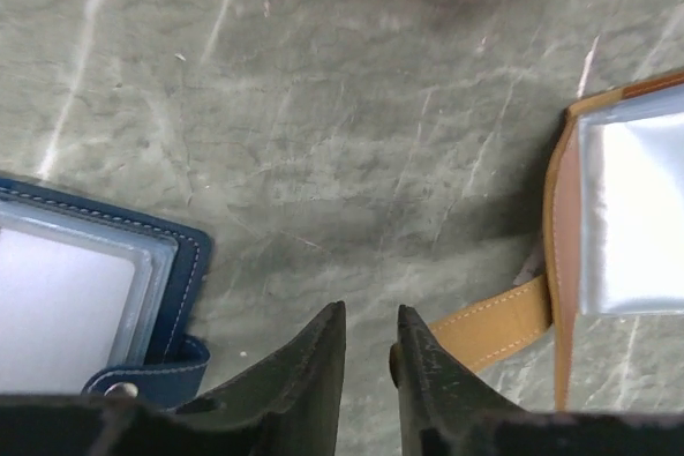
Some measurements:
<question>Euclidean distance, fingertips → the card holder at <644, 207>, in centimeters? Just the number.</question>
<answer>13.8</answer>
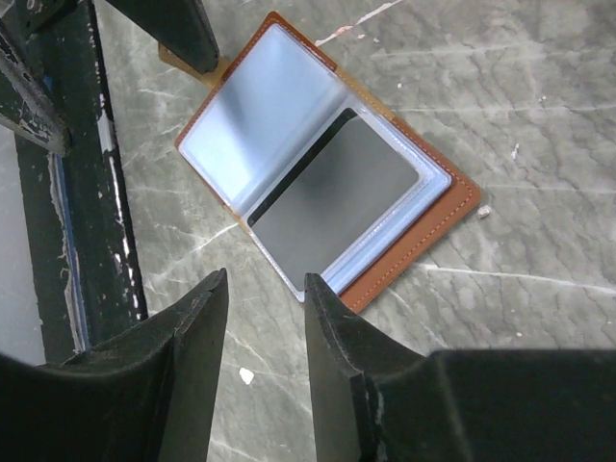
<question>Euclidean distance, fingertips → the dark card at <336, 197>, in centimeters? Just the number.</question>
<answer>8.2</answer>
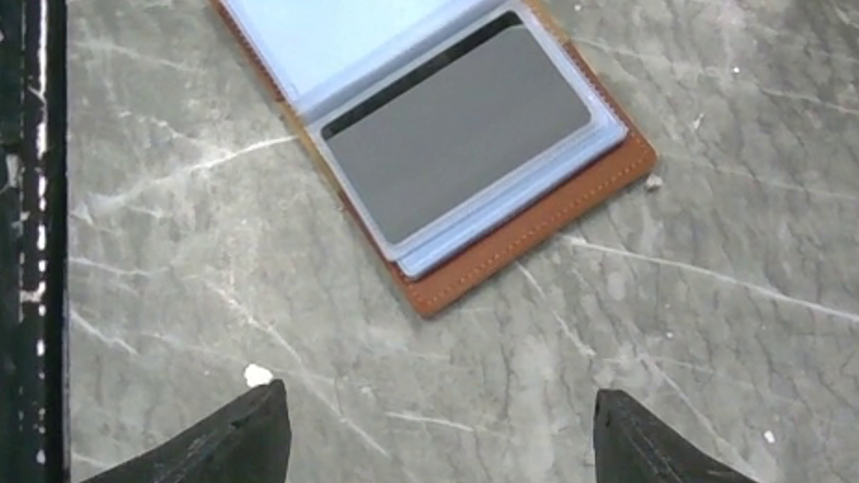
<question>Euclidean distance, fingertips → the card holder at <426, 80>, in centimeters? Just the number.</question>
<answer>18.0</answer>
